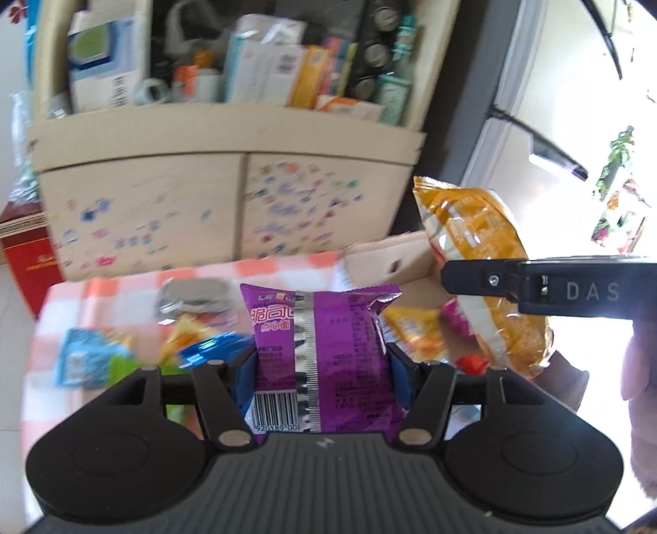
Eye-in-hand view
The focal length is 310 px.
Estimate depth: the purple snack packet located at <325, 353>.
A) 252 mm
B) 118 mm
B

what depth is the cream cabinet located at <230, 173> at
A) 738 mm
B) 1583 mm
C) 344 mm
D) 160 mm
C

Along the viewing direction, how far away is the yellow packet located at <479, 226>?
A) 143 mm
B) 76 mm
A

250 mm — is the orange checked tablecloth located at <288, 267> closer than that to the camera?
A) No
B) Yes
A

